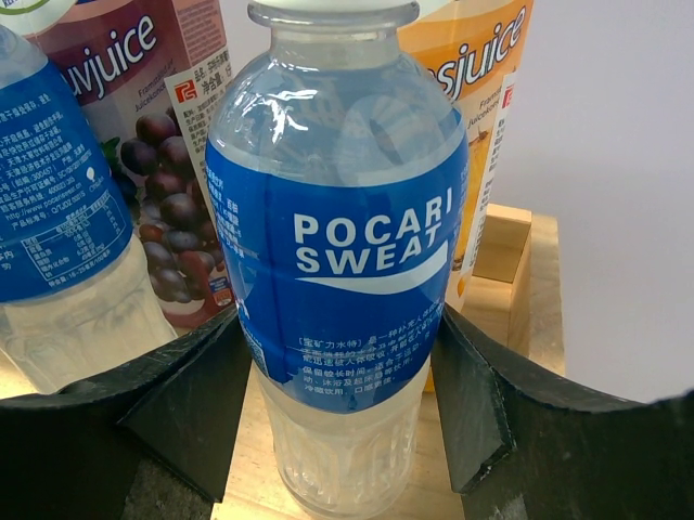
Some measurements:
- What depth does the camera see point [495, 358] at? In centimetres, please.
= 9.2
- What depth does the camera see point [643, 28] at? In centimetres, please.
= 27.8
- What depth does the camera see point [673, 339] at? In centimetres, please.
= 38.1
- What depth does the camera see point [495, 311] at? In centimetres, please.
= 26.9
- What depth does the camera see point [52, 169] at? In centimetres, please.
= 13.5
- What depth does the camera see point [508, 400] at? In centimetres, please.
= 7.0
